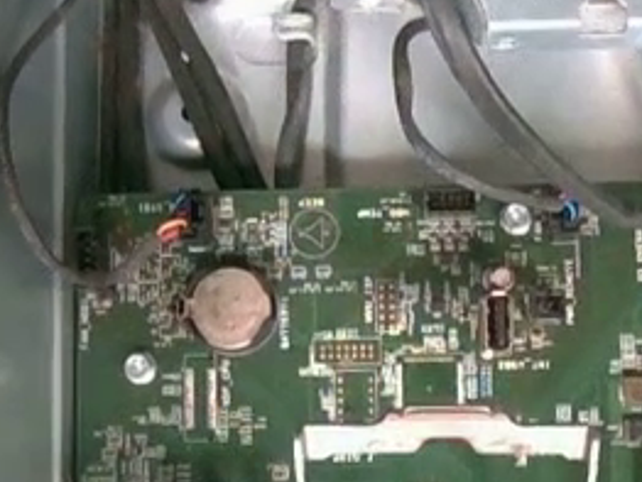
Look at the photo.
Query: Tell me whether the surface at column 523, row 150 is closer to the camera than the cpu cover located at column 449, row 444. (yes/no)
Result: yes
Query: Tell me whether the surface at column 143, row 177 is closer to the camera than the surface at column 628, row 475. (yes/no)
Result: no
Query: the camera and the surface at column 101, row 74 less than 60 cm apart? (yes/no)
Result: yes
